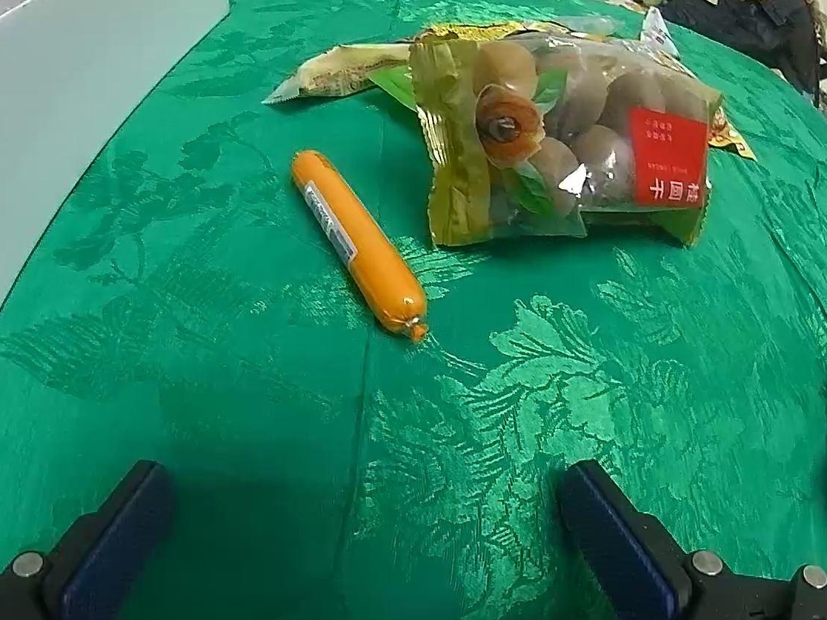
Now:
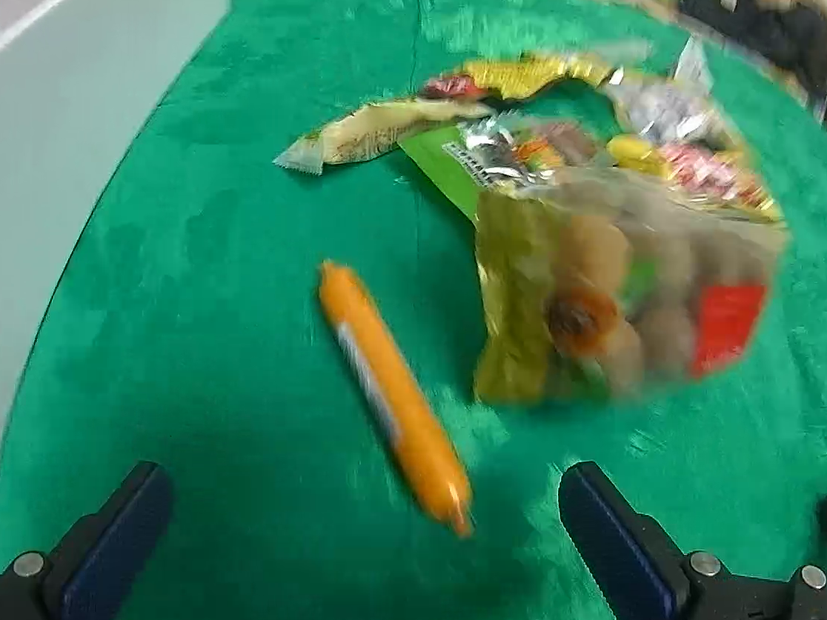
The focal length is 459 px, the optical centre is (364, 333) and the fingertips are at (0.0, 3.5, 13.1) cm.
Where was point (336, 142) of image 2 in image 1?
[311, 73]
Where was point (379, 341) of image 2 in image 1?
[340, 192]
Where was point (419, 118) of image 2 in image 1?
[384, 57]
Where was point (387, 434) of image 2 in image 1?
[344, 255]
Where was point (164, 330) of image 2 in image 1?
[156, 215]
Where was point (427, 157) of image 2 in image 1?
[392, 84]
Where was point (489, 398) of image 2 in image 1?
[448, 244]
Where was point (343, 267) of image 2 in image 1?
[311, 150]
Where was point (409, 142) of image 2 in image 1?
[377, 76]
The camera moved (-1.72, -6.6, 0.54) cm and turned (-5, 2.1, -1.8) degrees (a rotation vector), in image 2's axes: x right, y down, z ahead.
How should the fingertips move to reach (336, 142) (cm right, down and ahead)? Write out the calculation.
Same point in image 1: (311, 73)
Lens distortion: too large to triangulate
Depth ≈ 18.2 cm
Right of the camera ≈ -1.2 cm
Down from the camera ≈ -8.1 cm
Offset = (right, down, depth) - fingertips = (-1.2, -8.1, 18.2) - (0.0, 3.5, 13.1) = (-1.2, -11.6, 5.1) cm
Would the fingertips close on that exact spot? no
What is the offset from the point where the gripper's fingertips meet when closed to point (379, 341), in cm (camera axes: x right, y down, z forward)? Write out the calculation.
Same point in image 1: (340, 192)
Lens distortion: small
Without the rotation = (340, 192) rotated by (5, -2.1, 1.8) degrees = (327, 145)
Disparity in y = 145 - 341 = -196 px
Pixels from centre = 145 - 333 = -188 px
Depth = (focal length · move down - pixels from centre · move ahead) / disparity = (459 · (-6.6) - (-188) · 0.54) / (-196) = (-3029.4 - (-101.52)) / (-196) = -2927.88 / (-196) = 14.9 cm
Right of the camera = (x - centre x) · depth / focal length = (379 - 364) · 14.9 / 459 = 0.5 cm
Down from the camera = (y - centre y) · depth / focal length = (341 - 333) · 14.9 / 459 = 0.3 cm
Offset = (right, down, depth) - fingertips = (0.5, 0.3, 14.9) - (0.0, 3.5, 13.1) = (0.5, -3.2, 1.8) cm
Would the fingertips close on that exact spot? no
